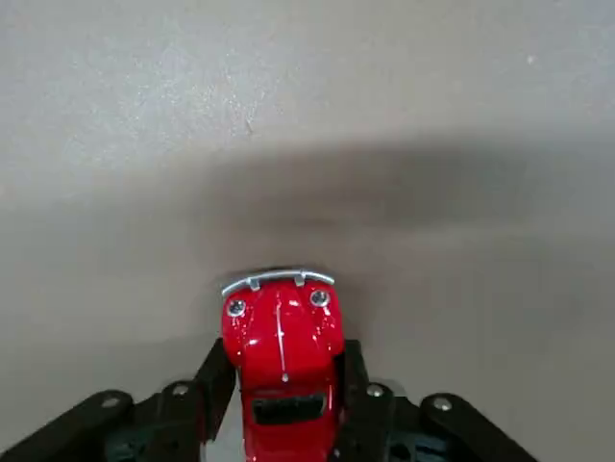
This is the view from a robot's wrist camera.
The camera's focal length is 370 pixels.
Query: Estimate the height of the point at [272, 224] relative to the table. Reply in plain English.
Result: Its height is 0 mm.
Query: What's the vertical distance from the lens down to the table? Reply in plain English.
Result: The camera is at 141 mm.
